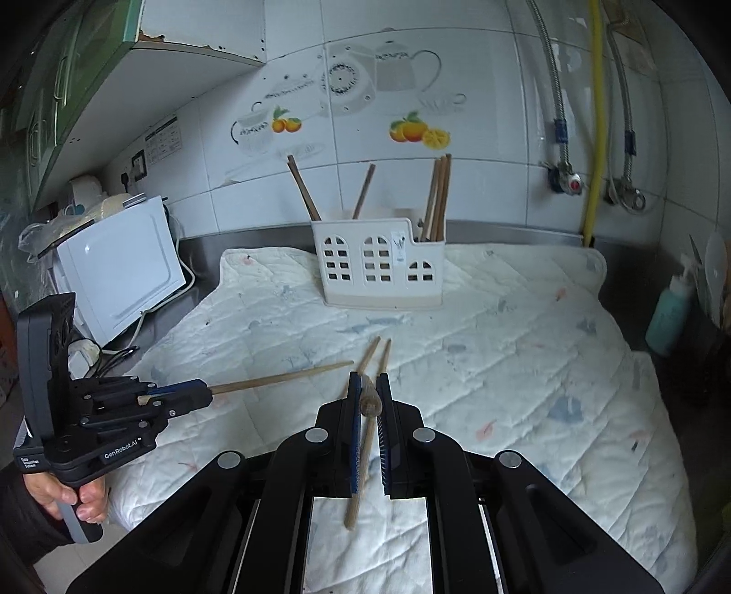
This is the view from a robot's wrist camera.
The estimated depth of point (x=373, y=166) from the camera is 43 cm.
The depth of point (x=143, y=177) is 57 cm.
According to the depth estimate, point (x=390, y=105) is 37 cm from the camera.
